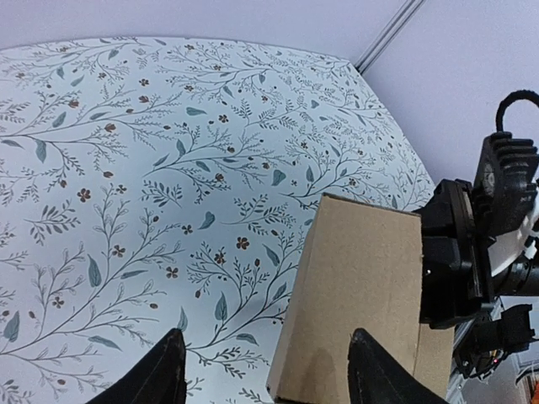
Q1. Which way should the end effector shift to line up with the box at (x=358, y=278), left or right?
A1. right

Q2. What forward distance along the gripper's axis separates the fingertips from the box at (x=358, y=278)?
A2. about 4.1 cm

